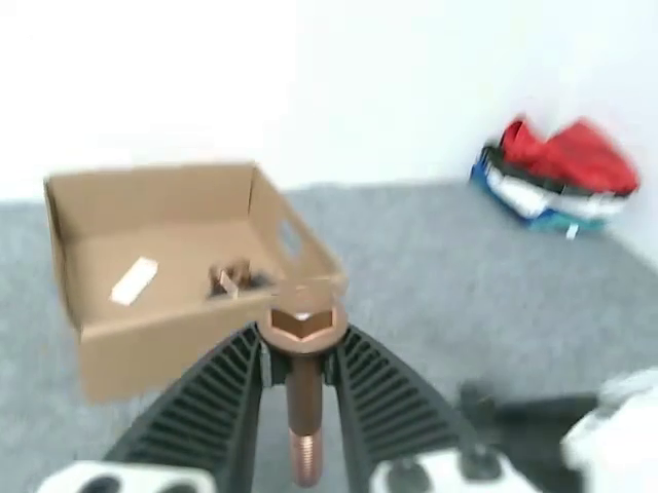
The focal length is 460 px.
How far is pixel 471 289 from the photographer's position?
0.505 meters

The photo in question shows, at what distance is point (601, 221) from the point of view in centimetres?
69.0

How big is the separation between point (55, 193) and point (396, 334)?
12.57 inches

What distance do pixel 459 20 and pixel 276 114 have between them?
25.8cm

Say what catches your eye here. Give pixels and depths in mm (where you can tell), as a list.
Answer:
- copper bolt (299, 385)
- cardboard box (166, 350): 304 mm

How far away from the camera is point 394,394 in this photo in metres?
0.095

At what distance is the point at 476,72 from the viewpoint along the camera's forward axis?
0.634 meters

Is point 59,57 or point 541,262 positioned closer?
point 59,57

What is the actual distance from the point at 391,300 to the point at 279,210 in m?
0.142

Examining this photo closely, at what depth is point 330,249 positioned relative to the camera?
19.93 inches

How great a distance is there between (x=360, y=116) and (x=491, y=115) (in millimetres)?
236

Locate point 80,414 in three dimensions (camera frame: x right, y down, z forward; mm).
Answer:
(-157, 107, 296)

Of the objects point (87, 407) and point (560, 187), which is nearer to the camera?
point (87, 407)

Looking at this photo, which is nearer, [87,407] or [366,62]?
[87,407]

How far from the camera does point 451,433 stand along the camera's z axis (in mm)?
83

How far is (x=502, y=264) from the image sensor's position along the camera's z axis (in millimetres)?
565

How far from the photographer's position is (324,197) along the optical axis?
0.598 m

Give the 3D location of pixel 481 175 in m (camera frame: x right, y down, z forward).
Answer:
(0.244, -0.113, 0.733)
